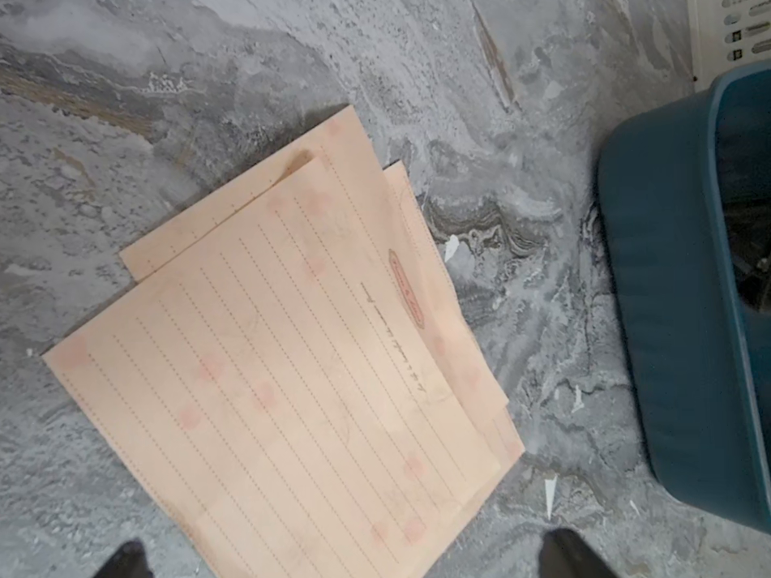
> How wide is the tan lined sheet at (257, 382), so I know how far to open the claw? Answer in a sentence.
The width across the tan lined sheet at (257, 382) works out to 147 mm.
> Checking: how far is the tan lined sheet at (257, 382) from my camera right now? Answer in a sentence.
The z-distance from the camera to the tan lined sheet at (257, 382) is 183 mm.
